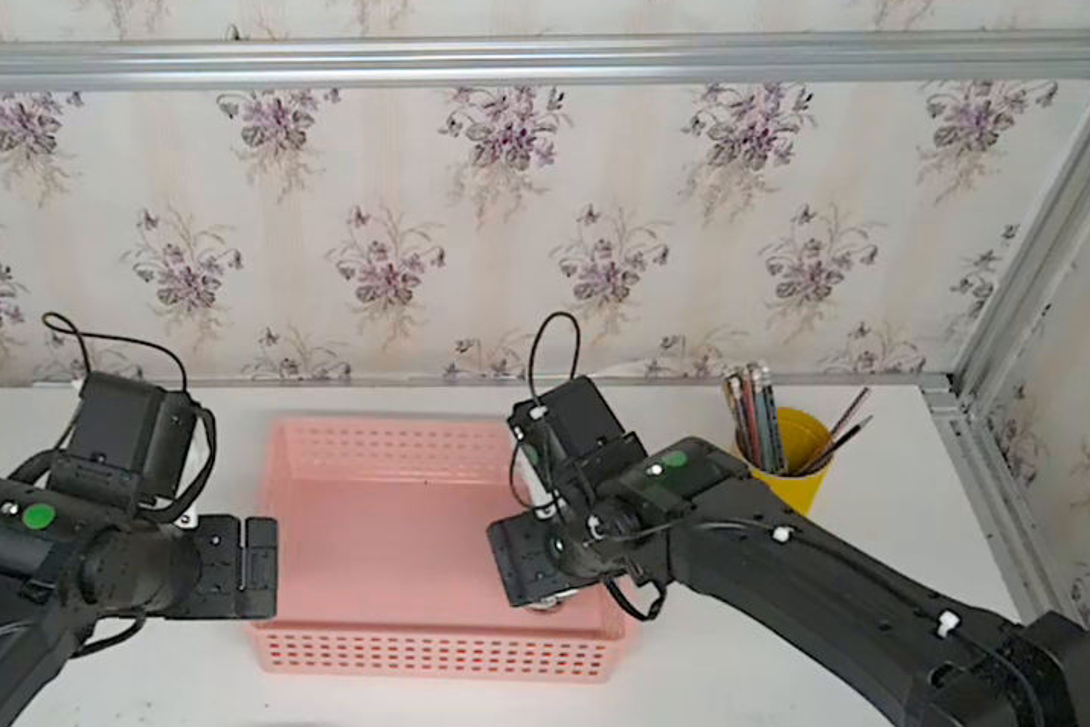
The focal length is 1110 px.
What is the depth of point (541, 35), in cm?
98.0
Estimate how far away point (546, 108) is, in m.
1.037
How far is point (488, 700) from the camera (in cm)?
97.7
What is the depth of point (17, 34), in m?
0.967
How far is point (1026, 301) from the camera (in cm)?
117.1
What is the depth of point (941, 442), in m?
1.189
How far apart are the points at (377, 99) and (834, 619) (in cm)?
67.4
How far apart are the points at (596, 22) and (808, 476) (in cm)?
44.8
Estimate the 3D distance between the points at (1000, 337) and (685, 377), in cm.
33.6
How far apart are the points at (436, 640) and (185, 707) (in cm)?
23.1
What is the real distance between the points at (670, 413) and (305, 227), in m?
0.457
